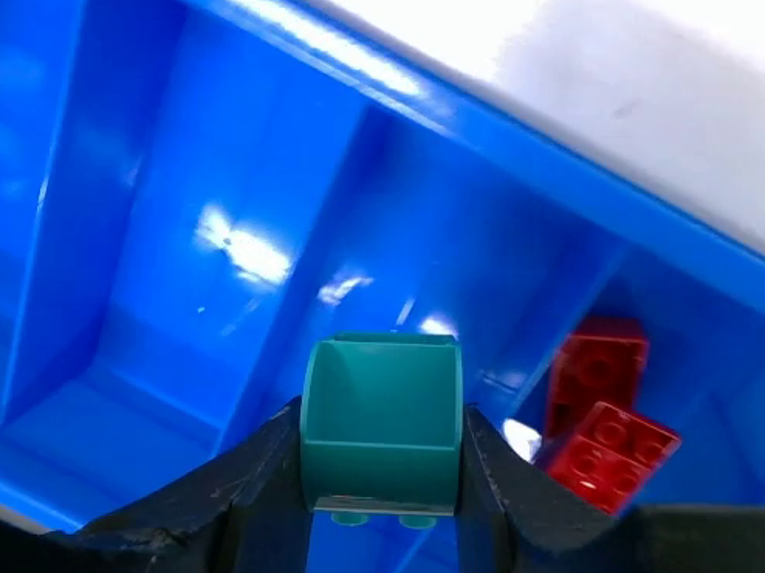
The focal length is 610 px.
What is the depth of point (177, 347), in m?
0.276
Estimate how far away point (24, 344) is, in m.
0.223
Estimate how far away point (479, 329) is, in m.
0.249
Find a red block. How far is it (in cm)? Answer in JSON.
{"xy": [617, 449], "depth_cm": 21.5}
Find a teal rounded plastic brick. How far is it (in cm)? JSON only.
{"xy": [383, 395], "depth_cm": 13.0}
